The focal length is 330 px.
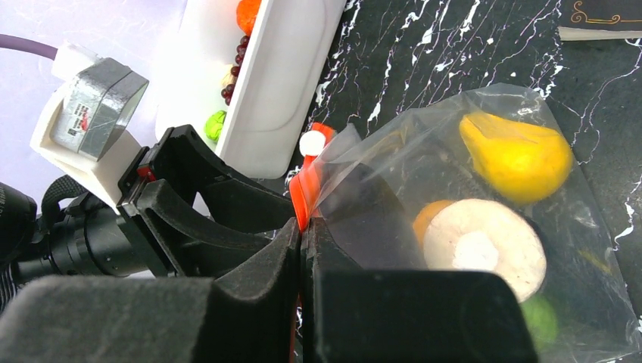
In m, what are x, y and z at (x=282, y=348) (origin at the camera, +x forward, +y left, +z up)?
(0.084, 0.010, -0.042)

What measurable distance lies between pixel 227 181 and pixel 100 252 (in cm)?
9.2

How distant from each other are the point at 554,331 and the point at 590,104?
192 millimetres

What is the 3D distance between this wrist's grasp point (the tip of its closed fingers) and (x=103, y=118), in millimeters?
113

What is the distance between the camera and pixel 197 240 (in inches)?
7.20

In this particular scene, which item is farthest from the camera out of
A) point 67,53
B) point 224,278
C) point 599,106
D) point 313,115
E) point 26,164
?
point 26,164

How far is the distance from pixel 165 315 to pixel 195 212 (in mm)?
170

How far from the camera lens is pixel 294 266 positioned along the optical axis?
0.11m

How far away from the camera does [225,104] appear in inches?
27.89

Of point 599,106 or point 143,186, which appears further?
point 599,106

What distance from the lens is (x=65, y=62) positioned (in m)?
0.17

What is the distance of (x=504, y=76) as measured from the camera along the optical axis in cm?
32.6

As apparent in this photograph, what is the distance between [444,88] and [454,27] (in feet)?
0.23

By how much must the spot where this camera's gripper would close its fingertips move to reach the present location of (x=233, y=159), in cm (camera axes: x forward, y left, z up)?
(31.6, 11.6, 5.2)

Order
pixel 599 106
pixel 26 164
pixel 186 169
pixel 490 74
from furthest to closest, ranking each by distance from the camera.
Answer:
1. pixel 26 164
2. pixel 490 74
3. pixel 599 106
4. pixel 186 169

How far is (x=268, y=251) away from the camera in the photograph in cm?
10.3

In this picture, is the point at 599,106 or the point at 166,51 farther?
the point at 166,51

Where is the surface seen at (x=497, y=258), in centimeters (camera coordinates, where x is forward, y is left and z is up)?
(22.2, -12.0, -5.0)

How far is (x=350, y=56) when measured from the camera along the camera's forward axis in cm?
49.0

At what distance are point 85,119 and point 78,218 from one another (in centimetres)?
8.1

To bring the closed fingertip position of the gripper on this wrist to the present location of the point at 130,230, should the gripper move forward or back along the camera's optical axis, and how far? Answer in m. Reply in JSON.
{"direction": "forward", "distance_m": 0.034}

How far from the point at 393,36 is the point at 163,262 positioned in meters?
0.39

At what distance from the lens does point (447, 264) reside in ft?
0.76

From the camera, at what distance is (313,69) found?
1.670 ft

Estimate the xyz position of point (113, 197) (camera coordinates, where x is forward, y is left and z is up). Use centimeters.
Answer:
(17.9, 11.4, -0.7)

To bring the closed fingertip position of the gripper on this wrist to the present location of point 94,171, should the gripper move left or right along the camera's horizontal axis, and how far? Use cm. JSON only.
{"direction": "left", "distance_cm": 11.0}

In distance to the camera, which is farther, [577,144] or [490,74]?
[490,74]
